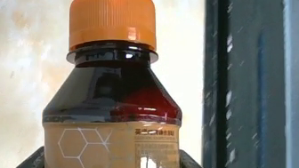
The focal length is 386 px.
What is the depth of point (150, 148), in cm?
10.6
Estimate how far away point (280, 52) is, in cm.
49.6
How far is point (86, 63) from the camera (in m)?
0.116
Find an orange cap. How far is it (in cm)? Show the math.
Location: (112, 21)
Opposite edges: (69, 21), (156, 22)
Apparent size = √((156 - 69)² + (22 - 21)²) = 87 px
Actual size ≈ 2.7 cm
Distance = focal length · actual size / apparent size = 386 · 2.7 / 87 = 12.0 cm
